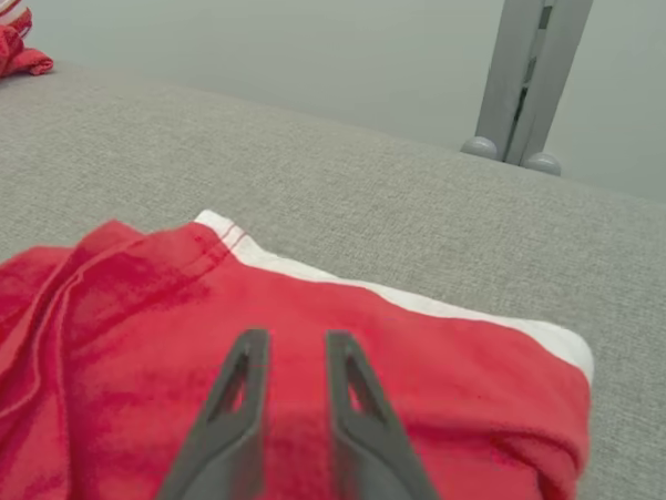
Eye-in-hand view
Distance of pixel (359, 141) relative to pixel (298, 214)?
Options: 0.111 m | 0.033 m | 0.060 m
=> 0.111 m
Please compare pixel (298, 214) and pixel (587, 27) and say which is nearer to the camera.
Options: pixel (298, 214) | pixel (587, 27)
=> pixel (298, 214)
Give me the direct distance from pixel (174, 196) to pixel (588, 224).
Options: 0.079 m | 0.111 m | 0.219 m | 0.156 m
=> 0.219 m
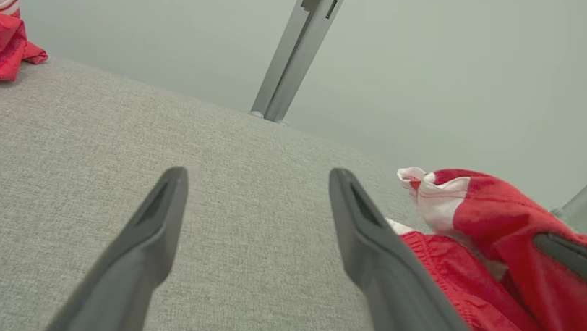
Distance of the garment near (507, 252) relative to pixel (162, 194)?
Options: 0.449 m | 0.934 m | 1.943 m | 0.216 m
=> 0.216 m
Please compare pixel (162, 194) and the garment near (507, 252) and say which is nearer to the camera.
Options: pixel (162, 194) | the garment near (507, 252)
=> pixel (162, 194)
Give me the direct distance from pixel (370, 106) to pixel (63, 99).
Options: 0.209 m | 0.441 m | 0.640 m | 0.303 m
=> 0.640 m
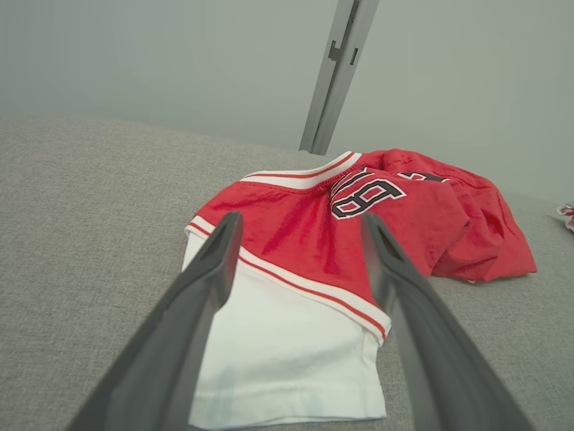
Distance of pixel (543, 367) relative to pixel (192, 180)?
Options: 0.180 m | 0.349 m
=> 0.349 m
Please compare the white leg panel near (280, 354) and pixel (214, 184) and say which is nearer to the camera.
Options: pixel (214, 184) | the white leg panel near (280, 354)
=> the white leg panel near (280, 354)
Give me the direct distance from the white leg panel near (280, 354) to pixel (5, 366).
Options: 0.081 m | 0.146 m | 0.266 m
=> 0.146 m
